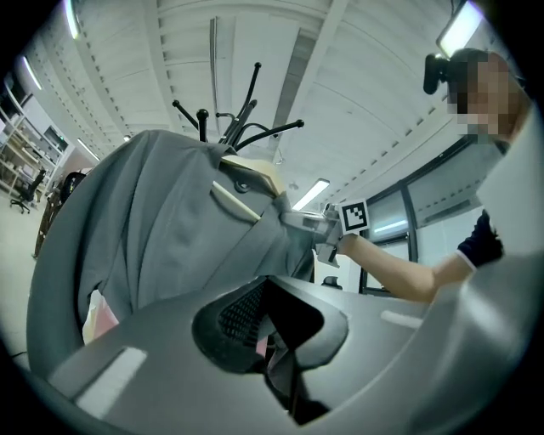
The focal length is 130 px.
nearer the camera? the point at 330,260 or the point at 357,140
The point at 330,260 is closer.
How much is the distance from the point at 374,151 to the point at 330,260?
Best guess: 2.21 m.
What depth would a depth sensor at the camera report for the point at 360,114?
Depth: 1.11 m.
